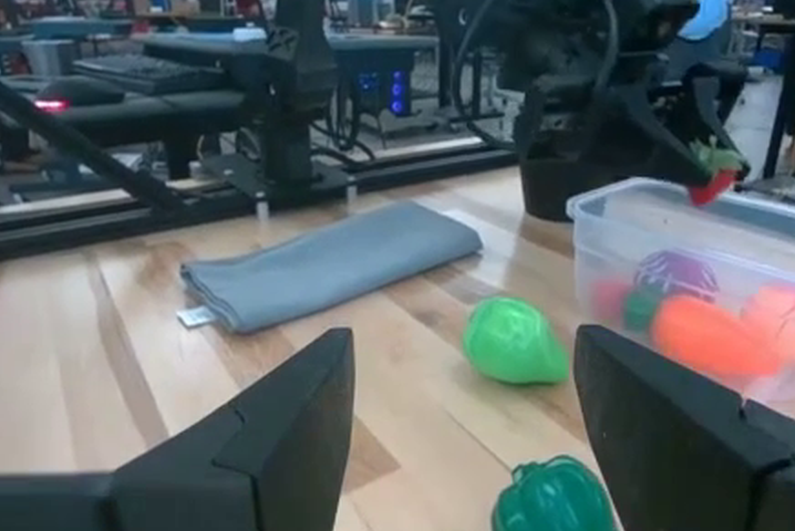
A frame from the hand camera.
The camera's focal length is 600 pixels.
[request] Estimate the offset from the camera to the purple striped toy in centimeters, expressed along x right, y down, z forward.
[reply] (15.5, 1.6, 34.8)
